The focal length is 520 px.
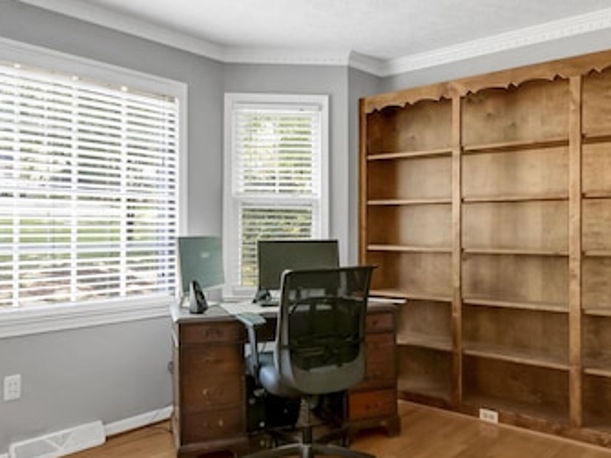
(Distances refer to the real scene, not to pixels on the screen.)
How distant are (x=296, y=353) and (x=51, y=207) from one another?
1671 millimetres

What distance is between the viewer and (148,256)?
350 centimetres

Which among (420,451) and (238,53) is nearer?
(420,451)

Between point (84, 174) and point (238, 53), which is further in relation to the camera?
point (238, 53)

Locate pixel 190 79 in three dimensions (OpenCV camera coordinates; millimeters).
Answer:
(-770, -1026, 3679)

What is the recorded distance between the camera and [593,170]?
308 cm

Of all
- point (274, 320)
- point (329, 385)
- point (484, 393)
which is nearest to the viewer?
point (329, 385)

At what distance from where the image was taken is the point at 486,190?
141 inches

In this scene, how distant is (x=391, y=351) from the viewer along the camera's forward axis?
3.17m

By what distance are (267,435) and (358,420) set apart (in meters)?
0.54

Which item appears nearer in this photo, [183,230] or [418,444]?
[418,444]

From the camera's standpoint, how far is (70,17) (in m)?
3.14

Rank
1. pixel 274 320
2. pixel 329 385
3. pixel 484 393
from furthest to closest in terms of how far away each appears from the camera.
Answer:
pixel 484 393 > pixel 274 320 > pixel 329 385

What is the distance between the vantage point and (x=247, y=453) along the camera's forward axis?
2.88m

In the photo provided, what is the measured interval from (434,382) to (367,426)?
997mm

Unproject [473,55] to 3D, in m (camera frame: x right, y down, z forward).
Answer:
(1.21, -1.24, 3.62)

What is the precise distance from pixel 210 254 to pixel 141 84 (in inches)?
46.0

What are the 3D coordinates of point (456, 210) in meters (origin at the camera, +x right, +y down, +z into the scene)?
(1.04, -0.12, 3.42)

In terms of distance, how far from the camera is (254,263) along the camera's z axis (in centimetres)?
384

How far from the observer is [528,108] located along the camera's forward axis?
3.39m

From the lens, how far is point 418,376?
3.96m

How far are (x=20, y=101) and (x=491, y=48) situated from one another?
115 inches

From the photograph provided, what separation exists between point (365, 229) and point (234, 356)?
4.92ft
